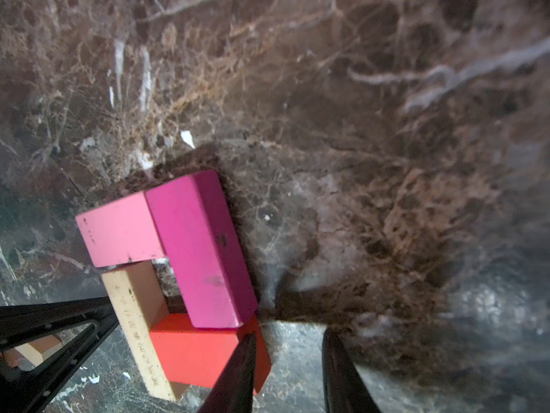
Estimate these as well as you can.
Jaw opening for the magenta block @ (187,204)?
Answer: 1.2 inches.
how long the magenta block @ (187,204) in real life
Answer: 2.3 inches.
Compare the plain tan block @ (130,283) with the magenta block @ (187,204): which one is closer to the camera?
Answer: The magenta block.
